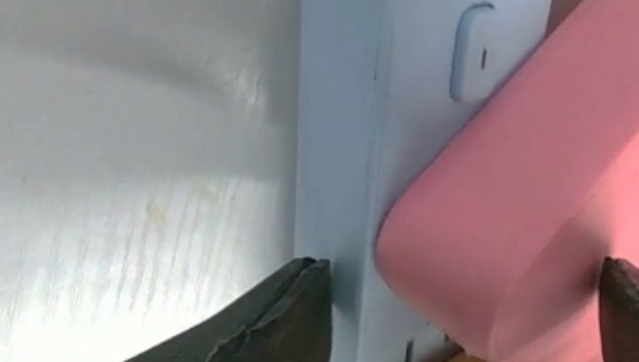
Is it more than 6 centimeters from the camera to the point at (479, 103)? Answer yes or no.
yes

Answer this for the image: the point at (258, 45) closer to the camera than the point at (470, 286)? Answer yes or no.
no

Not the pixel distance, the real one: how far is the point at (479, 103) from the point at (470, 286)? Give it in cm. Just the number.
4

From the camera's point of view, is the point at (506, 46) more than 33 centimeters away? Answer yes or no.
no

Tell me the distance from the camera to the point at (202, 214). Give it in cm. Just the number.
17

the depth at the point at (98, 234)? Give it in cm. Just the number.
17

